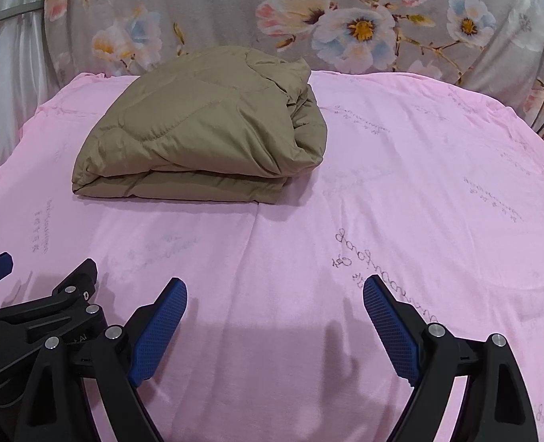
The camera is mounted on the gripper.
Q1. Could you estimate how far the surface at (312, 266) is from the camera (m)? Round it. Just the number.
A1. 0.16

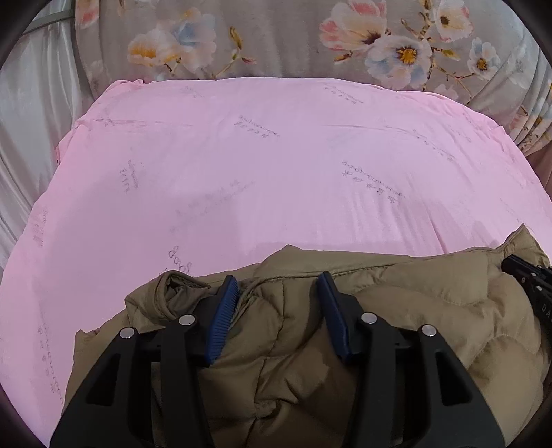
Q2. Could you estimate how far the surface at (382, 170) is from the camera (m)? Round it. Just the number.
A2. 0.26

